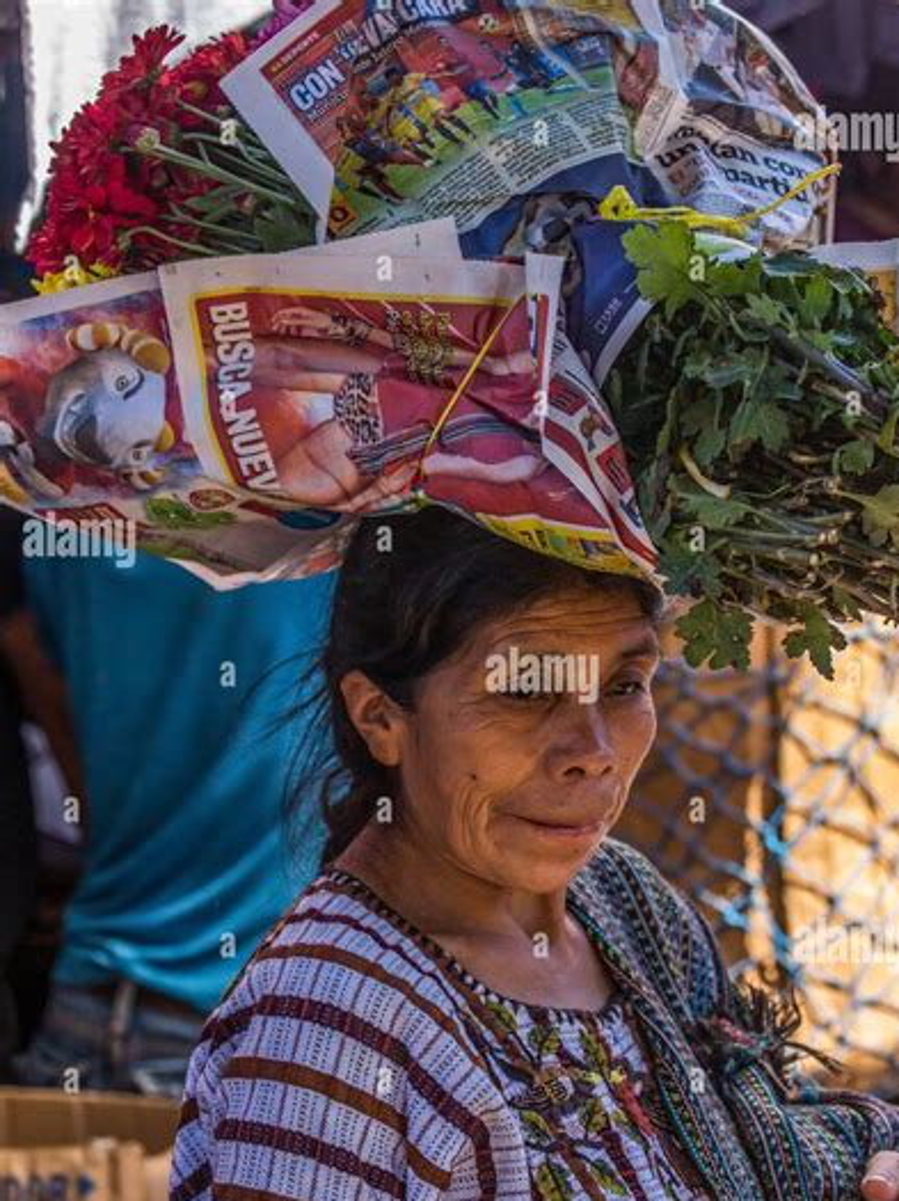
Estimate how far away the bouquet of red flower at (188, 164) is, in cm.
198.7
